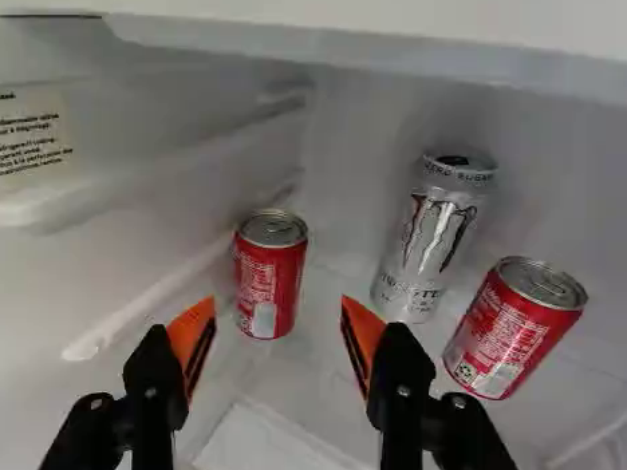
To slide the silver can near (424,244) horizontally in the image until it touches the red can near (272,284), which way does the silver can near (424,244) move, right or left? left
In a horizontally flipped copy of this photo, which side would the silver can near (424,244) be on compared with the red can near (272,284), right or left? left
